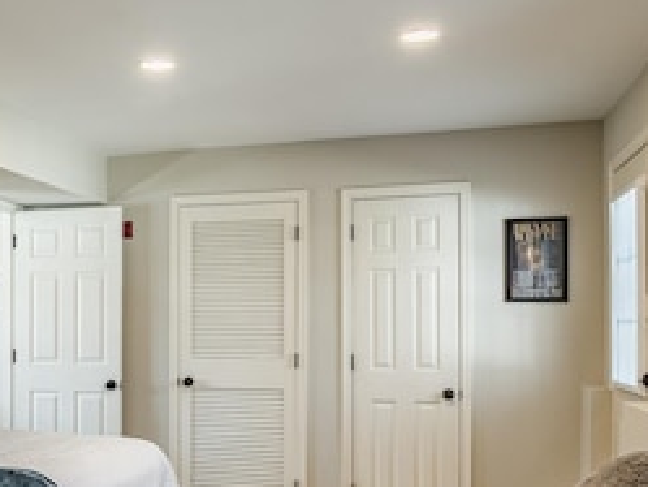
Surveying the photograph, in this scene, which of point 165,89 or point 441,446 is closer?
point 165,89

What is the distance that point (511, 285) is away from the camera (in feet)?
16.8

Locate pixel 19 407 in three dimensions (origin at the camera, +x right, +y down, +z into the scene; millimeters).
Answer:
(-2081, 1117, 5224)

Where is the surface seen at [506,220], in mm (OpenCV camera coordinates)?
(1030, -113, 5156)

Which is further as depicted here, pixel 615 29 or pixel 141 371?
pixel 141 371

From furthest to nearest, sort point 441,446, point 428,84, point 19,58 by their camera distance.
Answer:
point 441,446
point 428,84
point 19,58

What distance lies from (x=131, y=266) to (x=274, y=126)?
1393 mm

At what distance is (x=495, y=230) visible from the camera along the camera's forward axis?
16.9ft

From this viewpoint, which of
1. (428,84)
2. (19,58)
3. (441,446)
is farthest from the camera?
(441,446)

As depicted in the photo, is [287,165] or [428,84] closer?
[428,84]

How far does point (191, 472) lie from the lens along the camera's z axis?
524 cm

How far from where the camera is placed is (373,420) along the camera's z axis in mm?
5124

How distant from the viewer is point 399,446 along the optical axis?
5086mm

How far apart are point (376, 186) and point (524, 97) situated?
105 centimetres

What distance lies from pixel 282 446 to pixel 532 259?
6.15ft

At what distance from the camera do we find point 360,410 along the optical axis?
5.14 metres

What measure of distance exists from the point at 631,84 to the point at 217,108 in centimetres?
202

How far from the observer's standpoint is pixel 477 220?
204 inches

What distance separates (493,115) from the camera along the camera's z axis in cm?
495

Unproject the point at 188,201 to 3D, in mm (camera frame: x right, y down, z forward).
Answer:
(-911, -274, 5407)

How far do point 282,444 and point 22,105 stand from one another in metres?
2.62

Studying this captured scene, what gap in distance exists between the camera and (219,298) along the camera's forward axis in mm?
5337

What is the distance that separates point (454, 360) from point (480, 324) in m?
0.26
